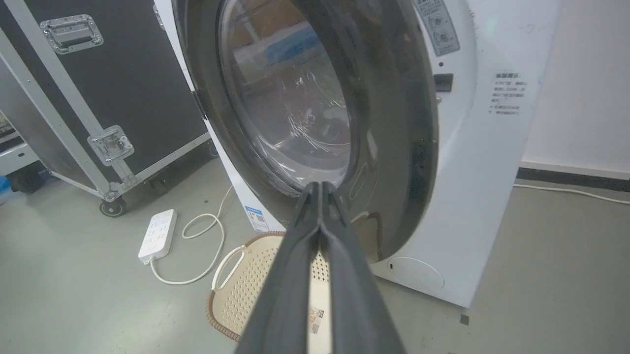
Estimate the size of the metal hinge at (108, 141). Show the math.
Real size ≈ 11.5 cm
Edges: (103, 131), (118, 159)
Apparent size = √((118 - 103)² + (159 - 131)²) = 32 px
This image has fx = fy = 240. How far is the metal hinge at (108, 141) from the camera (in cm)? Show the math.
Depth = focal length × real size / apparent size = 240 × 11.5 / 32 = 86.2 cm
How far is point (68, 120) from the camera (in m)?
0.780
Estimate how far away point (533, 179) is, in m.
0.754
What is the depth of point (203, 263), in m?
0.757
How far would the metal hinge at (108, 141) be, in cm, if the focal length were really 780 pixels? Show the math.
Depth = focal length × real size / apparent size = 780 × 11.5 / 32 = 280.3 cm
